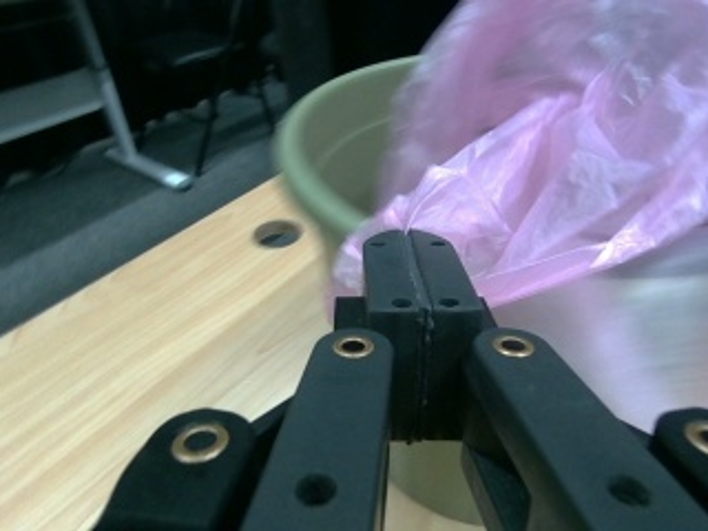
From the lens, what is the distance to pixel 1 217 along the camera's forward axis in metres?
1.723

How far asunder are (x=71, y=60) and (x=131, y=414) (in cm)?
192.8

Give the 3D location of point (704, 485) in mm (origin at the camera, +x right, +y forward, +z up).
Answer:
(38, 51, -24)

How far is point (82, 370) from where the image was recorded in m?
0.358

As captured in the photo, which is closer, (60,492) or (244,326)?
(60,492)

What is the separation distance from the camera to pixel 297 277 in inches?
17.16

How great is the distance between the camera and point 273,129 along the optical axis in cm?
226.0

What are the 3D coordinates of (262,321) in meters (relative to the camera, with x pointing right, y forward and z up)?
(-0.074, 0.392, -0.046)

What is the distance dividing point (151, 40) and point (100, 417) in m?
1.945

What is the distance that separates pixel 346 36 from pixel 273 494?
63.12 inches

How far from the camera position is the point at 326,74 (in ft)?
4.939

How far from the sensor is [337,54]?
1494mm

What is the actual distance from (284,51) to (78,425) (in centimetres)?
139.5

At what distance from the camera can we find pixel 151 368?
0.357 m

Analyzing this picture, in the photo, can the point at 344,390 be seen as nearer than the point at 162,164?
Yes

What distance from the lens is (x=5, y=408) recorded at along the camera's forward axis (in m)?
0.333

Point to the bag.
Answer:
(580, 167)

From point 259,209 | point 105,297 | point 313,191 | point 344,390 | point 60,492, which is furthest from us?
point 259,209
